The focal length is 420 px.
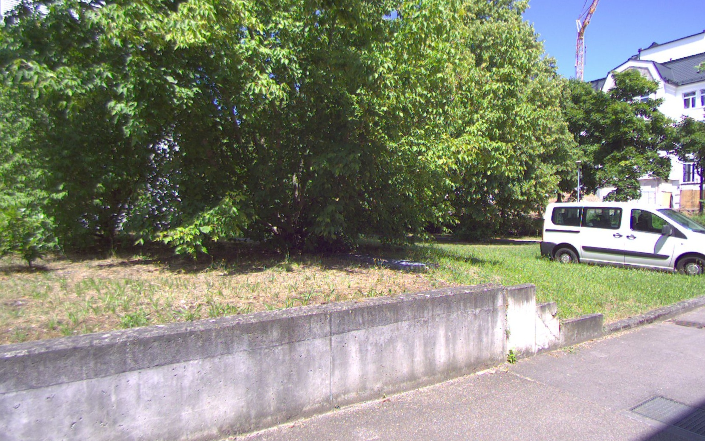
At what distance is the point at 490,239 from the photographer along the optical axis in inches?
860

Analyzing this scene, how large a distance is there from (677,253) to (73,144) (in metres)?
12.9

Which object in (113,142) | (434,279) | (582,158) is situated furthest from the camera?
(582,158)

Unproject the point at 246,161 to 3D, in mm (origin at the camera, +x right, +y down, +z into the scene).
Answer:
(-1639, -888, 6530)

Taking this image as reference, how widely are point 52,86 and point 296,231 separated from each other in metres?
4.66

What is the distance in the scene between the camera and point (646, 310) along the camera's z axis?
6410 millimetres

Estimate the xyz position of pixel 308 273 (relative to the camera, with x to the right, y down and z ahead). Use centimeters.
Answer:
(-51, 59, 488)

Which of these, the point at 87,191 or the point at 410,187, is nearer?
the point at 87,191

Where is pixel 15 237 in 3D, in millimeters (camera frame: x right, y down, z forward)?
(-3851, 188, 4839)

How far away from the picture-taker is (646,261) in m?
10.7

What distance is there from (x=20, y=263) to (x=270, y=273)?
3299 millimetres

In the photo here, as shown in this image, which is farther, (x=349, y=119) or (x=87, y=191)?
(x=87, y=191)

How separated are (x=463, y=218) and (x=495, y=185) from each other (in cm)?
246

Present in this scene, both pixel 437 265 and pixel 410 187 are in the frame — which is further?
pixel 410 187

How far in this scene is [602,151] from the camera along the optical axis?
85.9 feet

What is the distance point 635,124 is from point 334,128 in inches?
993

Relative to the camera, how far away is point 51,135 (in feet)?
18.9

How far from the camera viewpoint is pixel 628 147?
2461cm

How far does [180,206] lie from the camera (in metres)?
5.66

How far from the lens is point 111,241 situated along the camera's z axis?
764 cm

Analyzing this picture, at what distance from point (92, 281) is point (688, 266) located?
12.1 m

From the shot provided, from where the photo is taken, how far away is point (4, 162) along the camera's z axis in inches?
245

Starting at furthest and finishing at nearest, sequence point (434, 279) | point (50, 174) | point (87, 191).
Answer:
point (87, 191) → point (50, 174) → point (434, 279)
